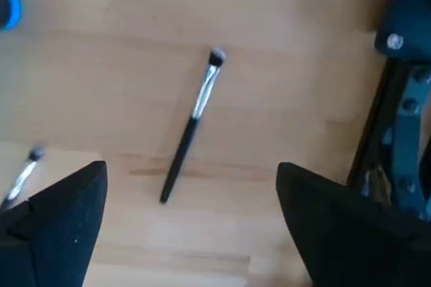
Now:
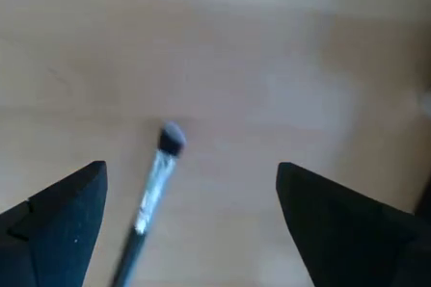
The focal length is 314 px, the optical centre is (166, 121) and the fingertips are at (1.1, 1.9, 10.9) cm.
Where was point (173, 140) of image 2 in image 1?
[217, 58]
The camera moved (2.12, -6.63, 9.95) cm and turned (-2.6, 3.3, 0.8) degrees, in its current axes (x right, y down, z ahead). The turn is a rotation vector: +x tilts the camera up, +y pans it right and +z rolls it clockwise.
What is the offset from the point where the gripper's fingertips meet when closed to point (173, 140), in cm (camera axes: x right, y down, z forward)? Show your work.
Same point in image 1: (217, 58)
Lens distortion: small
With the camera's turn undone = (217, 58) rotated by (2.6, -3.3, -0.8) degrees = (198, 43)
Disparity in y = 43 − 140 = -97 px
Pixels from centre = 43 − 121 = -78 px
Depth = (focal length × move down − pixels from centre × move ahead) / disparity = (314 × (-6.63) − (-78) × 9.95) / (-97) = (-2081.82 − (-776.1)) / (-97) = -1305.72 / (-97) = 13.5 cm
Right of the camera = (x − centre x) × depth / focal length = (173 − 166) × 13.5 / 314 = 0.3 cm
Down from the camera = (y − centre y) × depth / focal length = (140 − 121) × 13.5 / 314 = 0.8 cm
Offset = (right, down, depth) − fingertips = (0.3, 0.8, 13.5) − (1.1, 1.9, 10.9) = (-0.8, -1.1, 2.6) cm
Between the fingers? no
